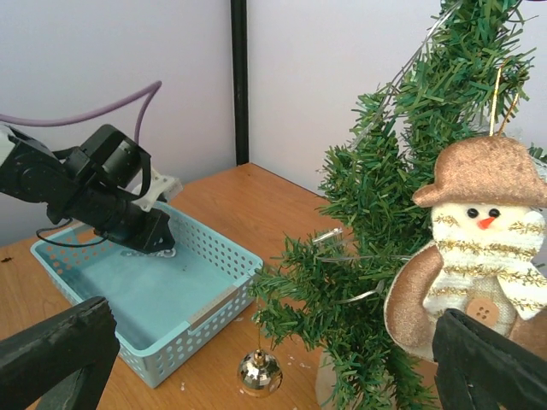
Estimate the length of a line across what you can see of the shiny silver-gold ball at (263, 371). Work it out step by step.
Actual size ≈ 3.6 cm
Edge pixels: (239, 380), (279, 367)
Size in the image = sqrt((279 - 239)^2 + (380 - 367)^2) = 42 px
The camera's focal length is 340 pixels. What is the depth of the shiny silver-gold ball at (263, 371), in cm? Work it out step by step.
Depth = focal length * actual size / size in the image = 340 * 3.6 / 42 = 29.1 cm
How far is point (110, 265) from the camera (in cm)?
58.3
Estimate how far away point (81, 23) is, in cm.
62.0
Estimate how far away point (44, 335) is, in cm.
7.0
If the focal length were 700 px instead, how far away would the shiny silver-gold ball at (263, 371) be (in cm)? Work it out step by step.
Depth = focal length * actual size / size in the image = 700 * 3.6 / 42 = 60.0 cm
